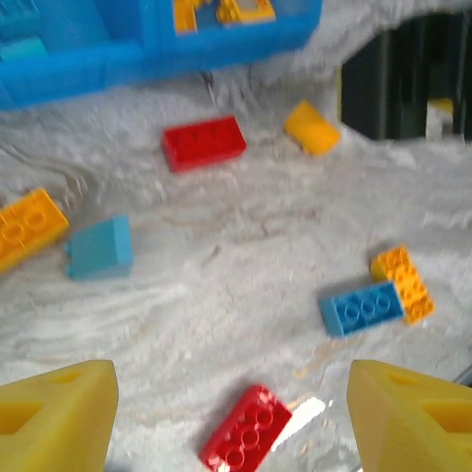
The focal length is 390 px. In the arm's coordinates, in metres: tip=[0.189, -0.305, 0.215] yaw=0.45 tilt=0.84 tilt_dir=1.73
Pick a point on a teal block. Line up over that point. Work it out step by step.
Teal block: at (99, 248)
Where the gripper would land: (146, 379)
Offset right in the image ≈ -0.040 m
Offset up in the image ≈ 0.080 m
Image right, in the arm's axes = (cos(yaw), sin(yaw)) = (cos(0.45), sin(0.45)) = (0.900, 0.435)
Image up, in the arm's axes = (-sin(yaw), cos(yaw)) = (-0.435, 0.900)
Move = offset right × image right + offset up × image up = -0.040 × (0.900, 0.435) + 0.080 × (-0.435, 0.900) = (-0.071, 0.055) m
Target = tip + move = (0.189, -0.305) + (-0.071, 0.055) = (0.118, -0.250) m
Distance to move = √((-0.071)² + 0.055²) = 0.090 m
Lined up already (within 0.02 m)? 0.090 ≥ 0.02, so no
